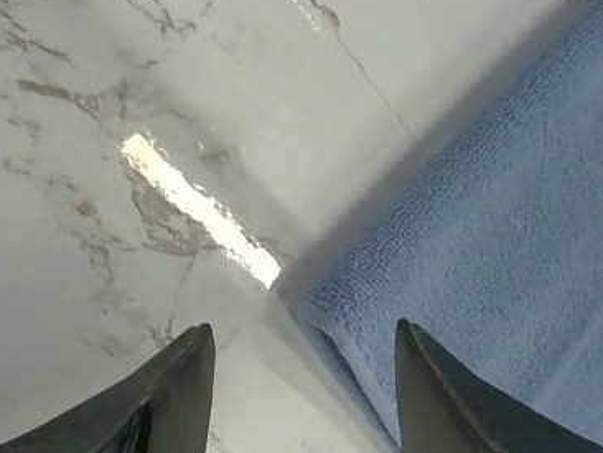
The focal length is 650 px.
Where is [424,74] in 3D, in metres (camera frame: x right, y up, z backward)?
(0.038, 0.047, -0.202)

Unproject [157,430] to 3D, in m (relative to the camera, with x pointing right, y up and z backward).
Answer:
(-0.021, -0.030, -0.093)

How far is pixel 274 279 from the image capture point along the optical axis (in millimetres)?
179

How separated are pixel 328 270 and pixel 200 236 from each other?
0.041 meters

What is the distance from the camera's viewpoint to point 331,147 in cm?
18.5

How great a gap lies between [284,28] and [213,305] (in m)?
0.076

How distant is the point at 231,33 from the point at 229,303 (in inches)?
2.75

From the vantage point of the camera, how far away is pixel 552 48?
22.3 cm

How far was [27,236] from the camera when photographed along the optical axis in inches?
5.68

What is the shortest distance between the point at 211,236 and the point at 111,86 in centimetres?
4.4

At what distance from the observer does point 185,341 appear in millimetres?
128

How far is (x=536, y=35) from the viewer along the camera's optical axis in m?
0.227

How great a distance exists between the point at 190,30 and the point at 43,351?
85mm

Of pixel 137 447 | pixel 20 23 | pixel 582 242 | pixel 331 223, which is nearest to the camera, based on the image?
pixel 137 447

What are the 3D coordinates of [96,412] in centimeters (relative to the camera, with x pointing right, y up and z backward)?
(-2.9, -2.6, -9.1)

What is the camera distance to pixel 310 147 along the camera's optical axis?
7.15 inches

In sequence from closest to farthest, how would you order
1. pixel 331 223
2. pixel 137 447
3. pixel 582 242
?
pixel 137 447 → pixel 331 223 → pixel 582 242

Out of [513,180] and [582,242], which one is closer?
[513,180]

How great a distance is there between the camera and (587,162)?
23.7 cm

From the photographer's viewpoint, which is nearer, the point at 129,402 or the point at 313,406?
the point at 129,402

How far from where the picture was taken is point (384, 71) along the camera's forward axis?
0.193 m

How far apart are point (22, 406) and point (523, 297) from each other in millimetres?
161

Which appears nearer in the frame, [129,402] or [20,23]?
[129,402]
